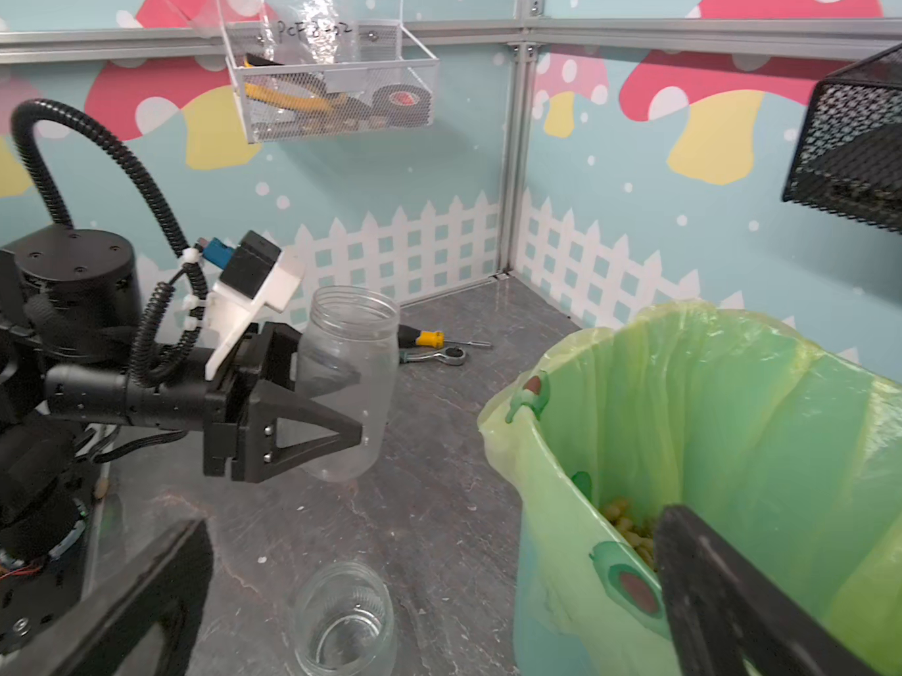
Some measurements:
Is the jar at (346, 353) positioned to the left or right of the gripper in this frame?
Left
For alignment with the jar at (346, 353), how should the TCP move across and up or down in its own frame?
Left: 5.5 cm and down: 7.8 cm
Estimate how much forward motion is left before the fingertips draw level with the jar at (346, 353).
19.7 cm
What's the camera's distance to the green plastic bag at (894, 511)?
24.5 cm
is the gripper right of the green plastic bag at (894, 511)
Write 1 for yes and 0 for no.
0
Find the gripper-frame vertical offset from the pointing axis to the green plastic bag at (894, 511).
Down: 11.8 cm
